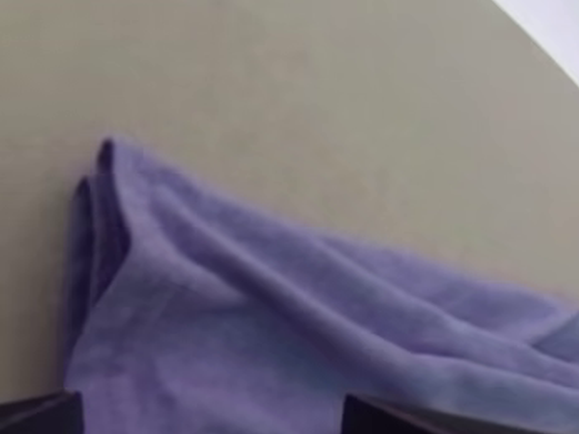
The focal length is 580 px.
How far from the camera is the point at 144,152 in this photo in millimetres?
190

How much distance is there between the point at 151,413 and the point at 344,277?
0.087 metres

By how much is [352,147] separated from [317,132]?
0.074 feet

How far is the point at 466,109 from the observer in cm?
34.9

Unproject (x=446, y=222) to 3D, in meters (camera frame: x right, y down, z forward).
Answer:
(0.087, 0.002, 0.310)

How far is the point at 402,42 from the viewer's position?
0.315 metres

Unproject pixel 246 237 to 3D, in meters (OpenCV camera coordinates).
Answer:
(-0.015, 0.007, 0.193)

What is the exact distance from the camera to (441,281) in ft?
0.908

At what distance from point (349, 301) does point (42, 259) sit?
0.112 meters

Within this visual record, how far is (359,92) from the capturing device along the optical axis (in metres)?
0.279

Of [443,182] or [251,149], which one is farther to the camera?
[443,182]

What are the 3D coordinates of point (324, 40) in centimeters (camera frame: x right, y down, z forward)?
(1.8, -8.5, 26.9)

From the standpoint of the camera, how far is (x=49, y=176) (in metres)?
0.171

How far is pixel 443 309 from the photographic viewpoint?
0.885 feet

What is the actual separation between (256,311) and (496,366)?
0.488ft

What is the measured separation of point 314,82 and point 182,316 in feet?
0.435

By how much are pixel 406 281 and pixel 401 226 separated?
34 millimetres

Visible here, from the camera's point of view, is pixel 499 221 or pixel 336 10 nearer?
pixel 336 10

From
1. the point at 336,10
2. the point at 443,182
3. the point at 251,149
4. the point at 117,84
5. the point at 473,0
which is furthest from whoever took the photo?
the point at 473,0

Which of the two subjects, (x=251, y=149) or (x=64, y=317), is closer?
(x=64, y=317)

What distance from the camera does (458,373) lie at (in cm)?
24.8

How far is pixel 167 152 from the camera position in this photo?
20.1cm

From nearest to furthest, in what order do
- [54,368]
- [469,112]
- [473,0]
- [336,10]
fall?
[54,368]
[336,10]
[469,112]
[473,0]
